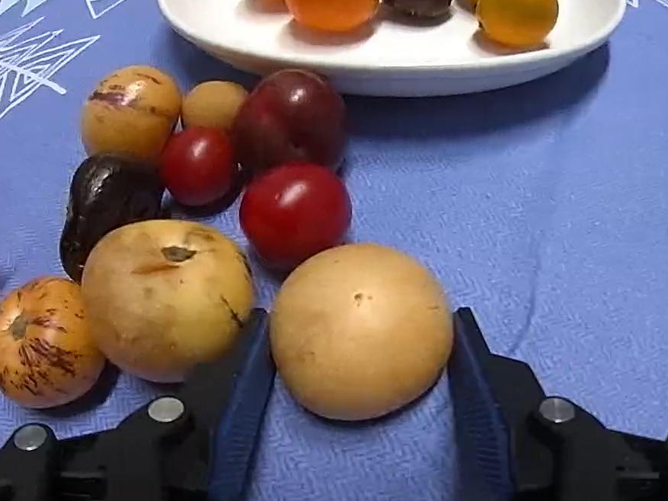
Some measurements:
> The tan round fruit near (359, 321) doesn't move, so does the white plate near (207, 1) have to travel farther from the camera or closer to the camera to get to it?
closer
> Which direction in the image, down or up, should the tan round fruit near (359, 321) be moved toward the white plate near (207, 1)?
up
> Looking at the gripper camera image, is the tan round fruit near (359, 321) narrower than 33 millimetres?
No
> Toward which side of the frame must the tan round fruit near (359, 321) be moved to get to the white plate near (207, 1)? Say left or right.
left
